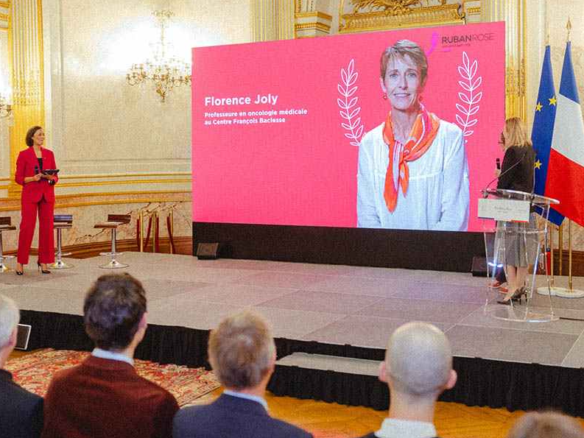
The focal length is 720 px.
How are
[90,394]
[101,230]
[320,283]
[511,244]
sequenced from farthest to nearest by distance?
[101,230], [320,283], [511,244], [90,394]

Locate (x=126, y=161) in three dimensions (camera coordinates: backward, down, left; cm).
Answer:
(-1085, -86, 246)

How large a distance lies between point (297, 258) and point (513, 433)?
7266 millimetres

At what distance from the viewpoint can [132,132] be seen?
10.9 m

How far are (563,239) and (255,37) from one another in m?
5.08

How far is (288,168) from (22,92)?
3847mm

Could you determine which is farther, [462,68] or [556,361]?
[462,68]

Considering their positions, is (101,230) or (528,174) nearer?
(528,174)

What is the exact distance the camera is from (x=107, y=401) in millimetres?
2135

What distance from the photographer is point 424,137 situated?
7.61 metres

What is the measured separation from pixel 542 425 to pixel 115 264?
7.57m

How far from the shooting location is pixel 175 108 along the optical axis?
36.4 ft

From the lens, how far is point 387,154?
25.5 ft

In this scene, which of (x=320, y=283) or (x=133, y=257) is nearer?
(x=320, y=283)

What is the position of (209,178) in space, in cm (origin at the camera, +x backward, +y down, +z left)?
(-903, -51, 102)

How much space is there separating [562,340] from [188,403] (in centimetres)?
245

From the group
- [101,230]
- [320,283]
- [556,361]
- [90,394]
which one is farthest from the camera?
[101,230]

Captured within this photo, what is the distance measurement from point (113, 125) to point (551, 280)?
6.98 metres

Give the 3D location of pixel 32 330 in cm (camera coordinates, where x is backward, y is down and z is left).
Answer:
(-606, 91, 213)

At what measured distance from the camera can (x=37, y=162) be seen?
305 inches

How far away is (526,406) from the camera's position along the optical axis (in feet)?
14.0

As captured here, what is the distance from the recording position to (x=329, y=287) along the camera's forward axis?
6.82m

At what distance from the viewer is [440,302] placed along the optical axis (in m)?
6.03
